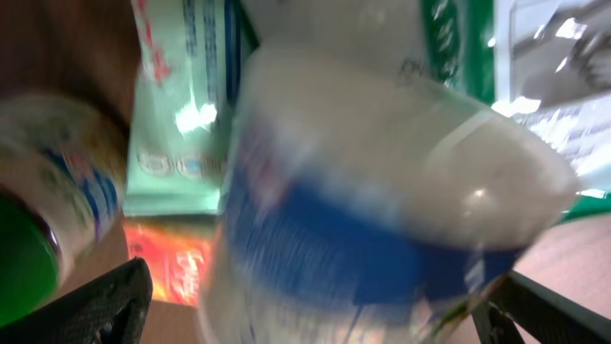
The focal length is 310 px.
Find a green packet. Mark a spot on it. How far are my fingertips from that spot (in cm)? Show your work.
Where the fingertips would meet: at (302, 284), depth ≈ 9.5 cm
Green packet: at (196, 41), depth ≈ 9.9 cm
Ahead = object depth - fingertip depth = 9.9 - 9.5 = 0.4 cm
Right of the fingertips ≈ -3.4 cm
Down from the fingertips ≈ -7.6 cm
Total distance = √(ahead² + right² + down²) = √(0.4² + (-3.4)² + (-7.6)²) = 8.3 cm
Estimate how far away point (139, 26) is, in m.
0.096
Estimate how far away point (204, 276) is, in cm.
15.1
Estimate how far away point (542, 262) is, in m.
0.177
